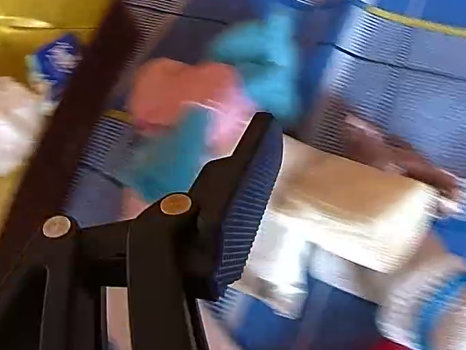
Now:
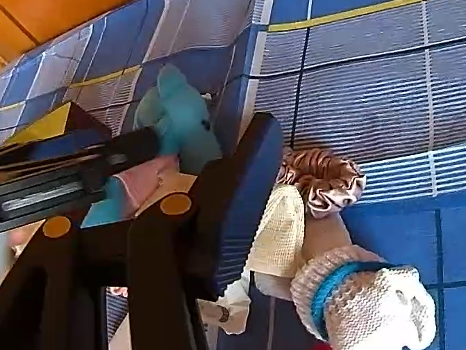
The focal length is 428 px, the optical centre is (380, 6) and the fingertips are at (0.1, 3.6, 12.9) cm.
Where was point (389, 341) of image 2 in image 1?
out of view
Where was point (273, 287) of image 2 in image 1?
[339, 276]
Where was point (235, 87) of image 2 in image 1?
[320, 53]
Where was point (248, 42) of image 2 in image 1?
[344, 13]
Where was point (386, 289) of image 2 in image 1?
out of view
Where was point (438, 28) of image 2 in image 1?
out of view
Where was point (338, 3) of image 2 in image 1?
[444, 16]
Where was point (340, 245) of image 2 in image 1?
[445, 253]
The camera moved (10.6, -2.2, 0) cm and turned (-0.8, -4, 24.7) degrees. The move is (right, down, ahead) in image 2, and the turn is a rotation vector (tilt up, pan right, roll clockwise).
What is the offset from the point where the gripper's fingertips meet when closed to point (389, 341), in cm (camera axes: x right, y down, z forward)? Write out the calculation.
Match in image 1: out of view, so can't triangulate
Depth ≈ 12.7 cm
Right of the camera ≈ 0.3 cm
Down from the camera ≈ 12.9 cm
Offset = (right, down, depth) - fingertips = (0.3, 12.9, 12.7) - (0.1, 3.6, 12.9) = (0.2, 9.3, -0.2) cm
Would the fingertips close on that exact spot? no
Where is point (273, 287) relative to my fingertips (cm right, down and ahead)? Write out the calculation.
Match in image 1: (339, 276)
Lens distortion: too large to triangulate
Depth ≈ 18.3 cm
Right of the camera ≈ -5.5 cm
Down from the camera ≈ 14.6 cm
Offset = (right, down, depth) - fingertips = (-5.5, 14.6, 18.3) - (0.1, 3.6, 12.9) = (-5.6, 11.0, 5.4) cm
Would the fingertips close on that exact spot? no
